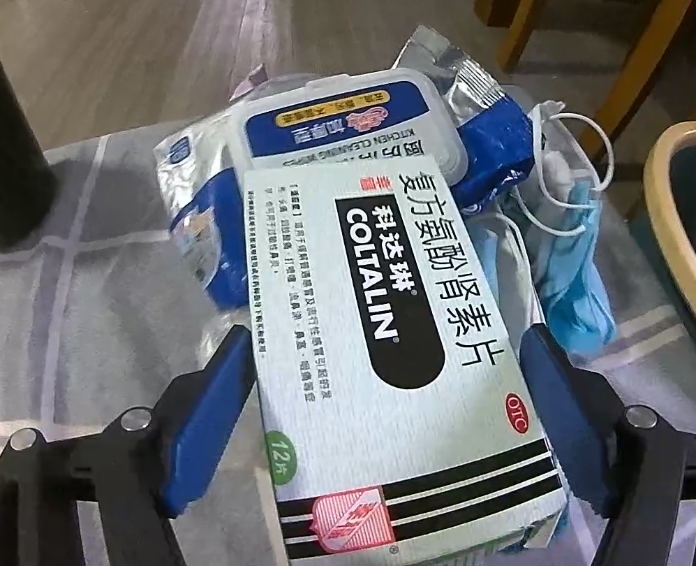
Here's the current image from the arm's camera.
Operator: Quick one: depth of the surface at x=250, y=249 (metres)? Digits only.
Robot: 0.124
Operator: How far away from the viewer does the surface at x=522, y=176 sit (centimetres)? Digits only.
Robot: 16.3
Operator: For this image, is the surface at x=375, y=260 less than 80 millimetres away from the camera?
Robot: No.
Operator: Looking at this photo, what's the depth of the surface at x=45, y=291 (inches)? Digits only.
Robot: 8.4
